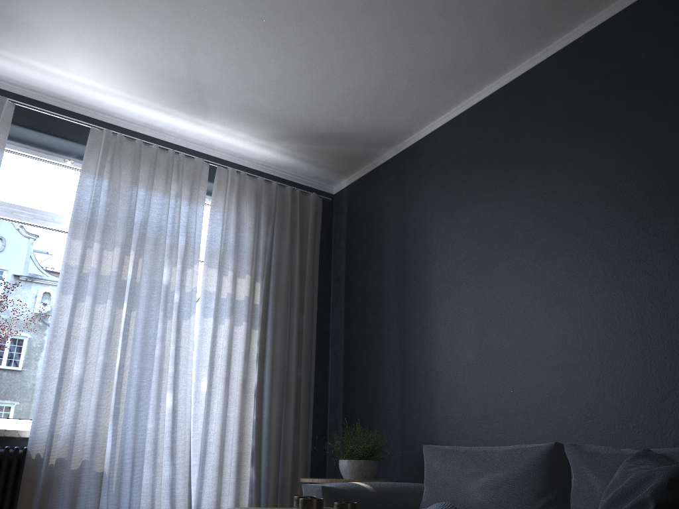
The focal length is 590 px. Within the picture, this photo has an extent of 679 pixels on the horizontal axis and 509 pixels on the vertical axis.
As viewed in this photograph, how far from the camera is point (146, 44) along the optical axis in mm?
3454

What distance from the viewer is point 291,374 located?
422cm

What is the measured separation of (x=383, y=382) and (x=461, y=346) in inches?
30.0

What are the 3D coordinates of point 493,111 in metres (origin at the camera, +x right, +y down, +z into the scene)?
(0.97, -0.96, 3.70)

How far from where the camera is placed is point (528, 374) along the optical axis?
3.08 m

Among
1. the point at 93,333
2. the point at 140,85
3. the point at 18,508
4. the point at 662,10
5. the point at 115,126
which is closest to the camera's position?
the point at 662,10

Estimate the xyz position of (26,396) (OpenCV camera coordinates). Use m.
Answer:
(-1.92, 0.82, 3.62)

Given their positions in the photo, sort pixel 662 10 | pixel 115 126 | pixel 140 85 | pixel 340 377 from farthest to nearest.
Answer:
pixel 340 377 → pixel 115 126 → pixel 140 85 → pixel 662 10

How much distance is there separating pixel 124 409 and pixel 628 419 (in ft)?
8.92

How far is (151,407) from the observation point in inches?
142

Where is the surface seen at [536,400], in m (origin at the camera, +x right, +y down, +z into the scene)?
(1.01, 0.70, 3.01)

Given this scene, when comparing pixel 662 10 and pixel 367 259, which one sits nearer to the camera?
pixel 662 10

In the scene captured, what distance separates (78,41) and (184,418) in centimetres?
235

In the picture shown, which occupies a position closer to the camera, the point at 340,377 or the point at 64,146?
the point at 64,146

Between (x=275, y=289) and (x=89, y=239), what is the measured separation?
1343 mm

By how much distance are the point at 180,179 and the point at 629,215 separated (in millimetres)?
2847

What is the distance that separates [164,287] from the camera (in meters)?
3.87

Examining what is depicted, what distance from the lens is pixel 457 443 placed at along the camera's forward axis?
339 centimetres

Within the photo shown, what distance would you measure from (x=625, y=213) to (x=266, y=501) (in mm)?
2819

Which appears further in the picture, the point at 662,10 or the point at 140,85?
the point at 140,85

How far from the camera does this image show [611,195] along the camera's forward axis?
2.89m

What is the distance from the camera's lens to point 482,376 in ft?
10.9

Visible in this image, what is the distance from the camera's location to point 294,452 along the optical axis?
4.13 meters
